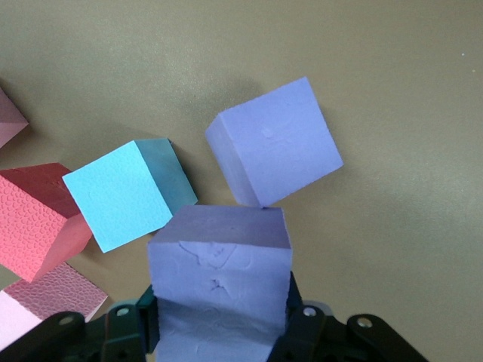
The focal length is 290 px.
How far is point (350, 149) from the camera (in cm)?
23.5
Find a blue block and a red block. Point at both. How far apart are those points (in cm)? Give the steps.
Blue block: at (128, 192), depth ≈ 19.3 cm
Red block: at (44, 229), depth ≈ 20.2 cm
Offset across the image ≈ 6.8 cm
Depth offset = 20.2 - 19.3 = 0.9 cm
Distance = √(offset across the image² + depth offset²) = √(6.8² + 0.9²) = 6.9 cm
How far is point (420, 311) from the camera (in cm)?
25.4
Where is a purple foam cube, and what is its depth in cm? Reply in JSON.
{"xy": [12, 121], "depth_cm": 23.9}
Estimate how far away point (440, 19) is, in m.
0.214
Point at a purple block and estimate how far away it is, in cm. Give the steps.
Position in the image: (272, 143)
Edge pixels: (253, 100), (292, 191)
Size in the image = √((292 - 253)² + (191 - 100)²) = 99 px
Physical size ≈ 5.7 cm
Distance from the camera = focal length × physical size / size in the image = 290 × 5.7 / 99 = 16.7 cm
